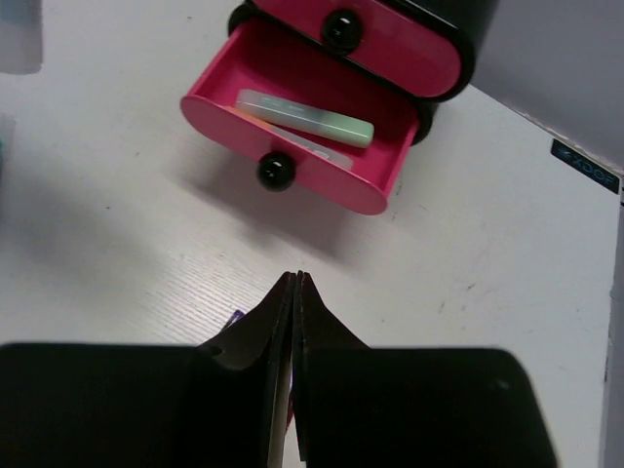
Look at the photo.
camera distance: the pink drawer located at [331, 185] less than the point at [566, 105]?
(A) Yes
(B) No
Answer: (A)
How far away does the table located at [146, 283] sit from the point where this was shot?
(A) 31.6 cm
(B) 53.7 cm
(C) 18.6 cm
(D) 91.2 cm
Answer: (A)
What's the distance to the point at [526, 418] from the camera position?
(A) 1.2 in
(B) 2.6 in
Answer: (A)
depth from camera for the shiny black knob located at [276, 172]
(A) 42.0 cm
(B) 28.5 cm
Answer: (B)
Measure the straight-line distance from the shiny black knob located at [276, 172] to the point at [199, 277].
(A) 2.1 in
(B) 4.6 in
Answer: (B)
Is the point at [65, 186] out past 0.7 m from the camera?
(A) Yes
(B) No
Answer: (B)
